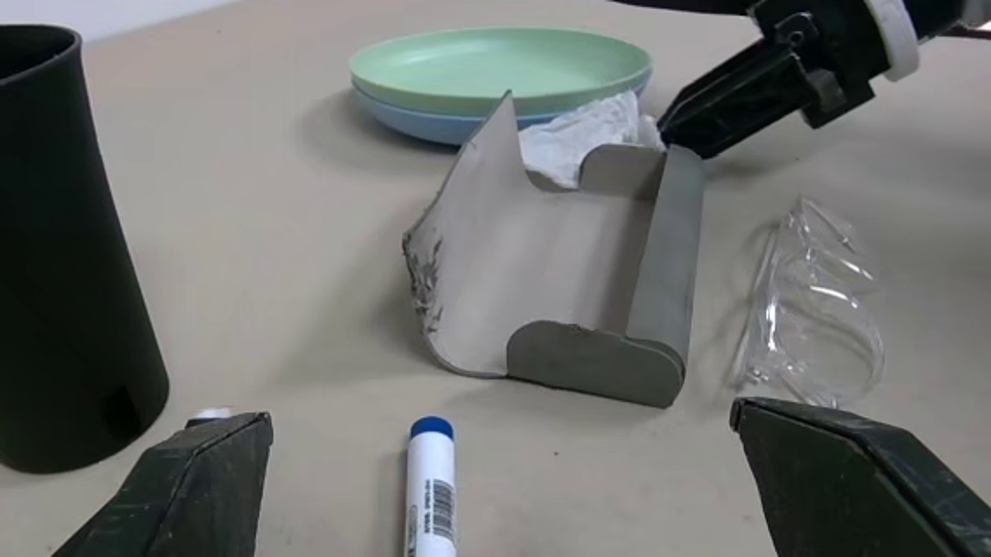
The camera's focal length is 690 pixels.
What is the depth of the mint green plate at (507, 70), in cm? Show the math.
True span ≈ 17.7 cm
Edges: (352, 76), (650, 66)
Span in the image = √((650 − 352)² + (76 − 66)²) = 298 px
Distance = focal length × true span ÷ span in the image = 690 × 17.7 ÷ 298 = 41.0 cm
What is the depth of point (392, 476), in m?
0.196
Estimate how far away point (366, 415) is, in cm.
21.5
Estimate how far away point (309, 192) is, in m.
0.331
